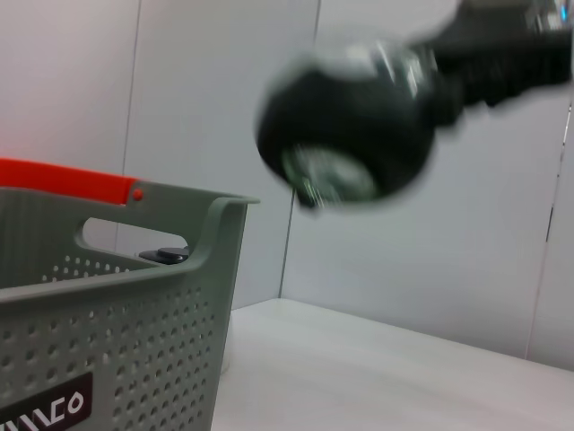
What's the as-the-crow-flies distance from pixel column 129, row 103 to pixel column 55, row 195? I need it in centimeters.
15.6 centimeters
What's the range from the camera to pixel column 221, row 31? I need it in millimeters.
678 millimeters
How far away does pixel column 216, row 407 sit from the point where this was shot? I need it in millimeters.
485 millimeters
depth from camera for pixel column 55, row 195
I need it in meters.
0.459 meters
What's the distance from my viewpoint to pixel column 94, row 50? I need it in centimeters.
52.6 centimeters
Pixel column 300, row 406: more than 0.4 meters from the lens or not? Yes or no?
yes
